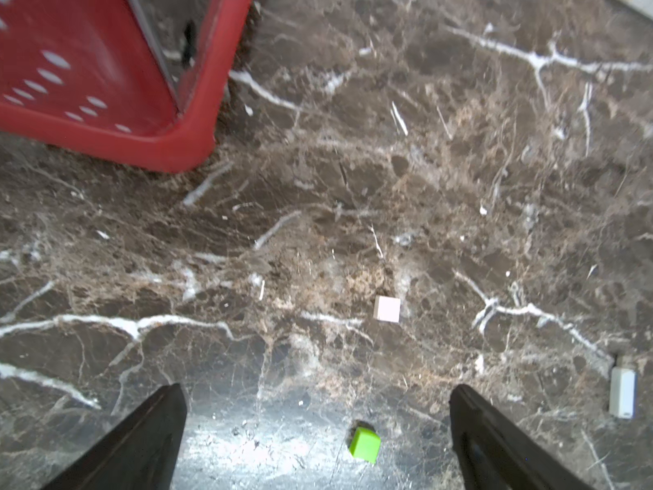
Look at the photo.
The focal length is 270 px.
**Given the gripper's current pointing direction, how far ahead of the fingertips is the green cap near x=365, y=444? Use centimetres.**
roughly 5.3 cm

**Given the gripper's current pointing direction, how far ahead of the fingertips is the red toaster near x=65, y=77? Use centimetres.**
roughly 4.8 cm

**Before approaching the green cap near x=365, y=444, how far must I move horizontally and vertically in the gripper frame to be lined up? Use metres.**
right 0.037 m / down 0.121 m

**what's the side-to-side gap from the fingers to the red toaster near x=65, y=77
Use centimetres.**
left 8.7 cm

